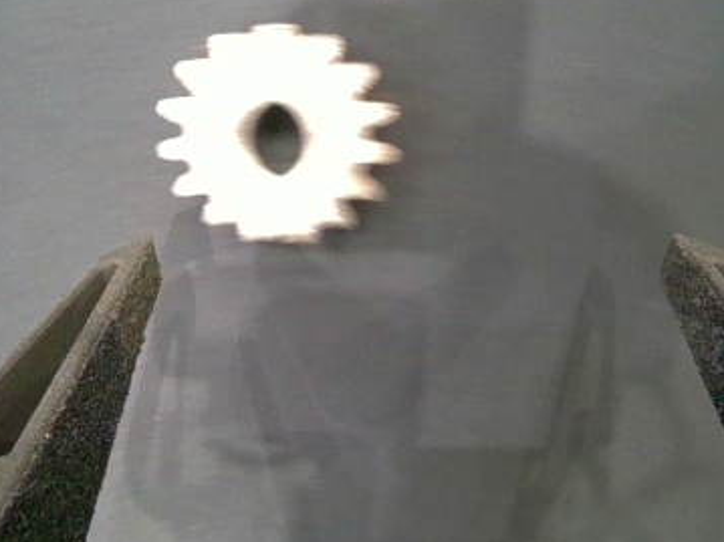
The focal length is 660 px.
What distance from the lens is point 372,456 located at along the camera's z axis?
180 mm

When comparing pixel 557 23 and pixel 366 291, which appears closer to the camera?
pixel 557 23

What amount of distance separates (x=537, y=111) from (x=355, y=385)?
0.082 meters

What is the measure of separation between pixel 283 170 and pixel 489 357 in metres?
0.070

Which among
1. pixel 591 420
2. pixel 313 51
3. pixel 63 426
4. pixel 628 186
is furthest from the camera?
pixel 591 420

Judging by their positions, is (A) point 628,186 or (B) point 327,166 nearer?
(B) point 327,166

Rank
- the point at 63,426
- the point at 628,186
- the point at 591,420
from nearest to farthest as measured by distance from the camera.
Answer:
the point at 63,426 < the point at 628,186 < the point at 591,420

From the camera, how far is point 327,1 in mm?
143

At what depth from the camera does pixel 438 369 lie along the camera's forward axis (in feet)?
0.560

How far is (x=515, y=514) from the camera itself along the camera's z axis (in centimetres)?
18.5

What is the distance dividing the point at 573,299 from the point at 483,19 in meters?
0.070

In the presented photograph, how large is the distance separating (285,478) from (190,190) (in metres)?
0.090

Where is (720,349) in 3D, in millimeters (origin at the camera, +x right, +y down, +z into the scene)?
(57, 13, 104)

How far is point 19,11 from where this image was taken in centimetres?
14.5

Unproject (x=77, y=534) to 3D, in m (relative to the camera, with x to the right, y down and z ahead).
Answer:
(-0.039, 0.036, 0.087)

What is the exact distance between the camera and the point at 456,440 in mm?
177

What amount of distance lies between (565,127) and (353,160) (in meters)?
0.052

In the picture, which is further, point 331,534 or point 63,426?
point 331,534

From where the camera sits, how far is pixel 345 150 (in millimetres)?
130

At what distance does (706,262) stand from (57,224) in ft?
0.470

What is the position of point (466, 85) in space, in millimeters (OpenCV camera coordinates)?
(23, -41, 148)

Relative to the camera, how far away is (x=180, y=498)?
7.35 inches

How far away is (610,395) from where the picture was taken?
17.2 cm
